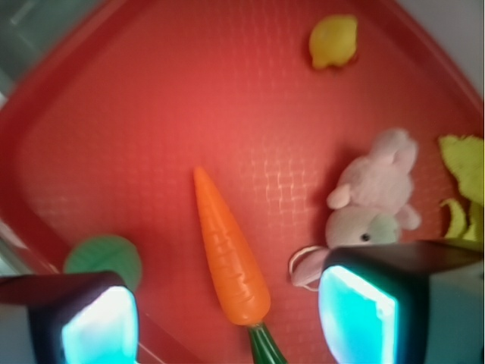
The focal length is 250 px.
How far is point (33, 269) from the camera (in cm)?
14.1
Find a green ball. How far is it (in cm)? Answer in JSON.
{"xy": [104, 252], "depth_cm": 12.7}
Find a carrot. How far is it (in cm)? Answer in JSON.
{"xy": [239, 284], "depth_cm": 13.4}
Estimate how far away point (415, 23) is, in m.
0.164
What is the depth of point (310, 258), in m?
0.155
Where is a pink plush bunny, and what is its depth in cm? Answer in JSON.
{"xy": [369, 199], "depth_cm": 13.9}
